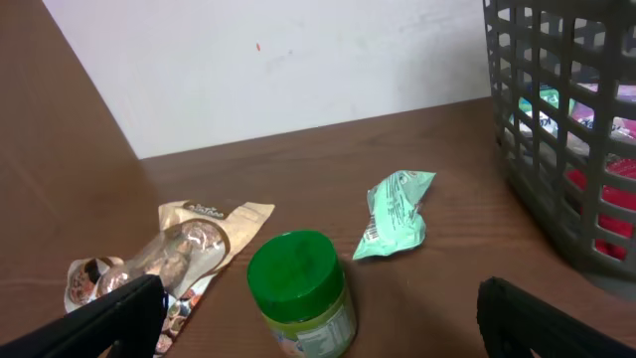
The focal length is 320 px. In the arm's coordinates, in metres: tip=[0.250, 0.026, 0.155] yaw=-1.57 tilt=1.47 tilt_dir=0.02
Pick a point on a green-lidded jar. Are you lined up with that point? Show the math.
Green-lidded jar: at (296, 282)
Spot straight below the gripper: below the picture
Offset right in the picture ≈ -0.036 m
Offset up in the picture ≈ 0.082 m
Picture right, in the arm's axes = (cos(yaw), sin(yaw)) = (cos(-1.57), sin(-1.57)) = (0.001, -1.000)
Picture up, in the arm's axes = (-sin(yaw), cos(yaw)) = (1.000, 0.001)
Move = offset right × picture right + offset up × picture up = -0.036 × (0.001, -1.000) + 0.082 × (1.000, 0.001) = (0.082, 0.036) m
New position = tip + move = (0.250, 0.026) + (0.082, 0.036) = (0.332, 0.062) m
Length of the move = √(0.082² + 0.036²) = 0.090 m
Lined up (within 0.02 m)? 0.090 ≥ 0.02, so no
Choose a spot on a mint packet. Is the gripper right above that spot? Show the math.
Mint packet: at (396, 228)
Spot straight below the gripper: below the picture
Offset right in the picture ≈ 0.041 m
Offset up in the picture ≈ 0.162 m
Picture right, in the arm's axes = (cos(yaw), sin(yaw)) = (cos(-1.57), sin(-1.57)) = (0.001, -1.000)
Picture up, in the arm's axes = (-sin(yaw), cos(yaw)) = (1.000, 0.001)
Move = offset right × picture right + offset up × picture up = 0.041 × (0.001, -1.000) + 0.162 × (1.000, 0.001) = (0.162, -0.041) m
New position = tip + move = (0.250, 0.026) + (0.162, -0.041) = (0.412, -0.015) m
Length of the move = √(0.162² + (-0.041)²) = 0.167 m
Lined up (within 0.02 m)? 0.167 ≥ 0.02, so no
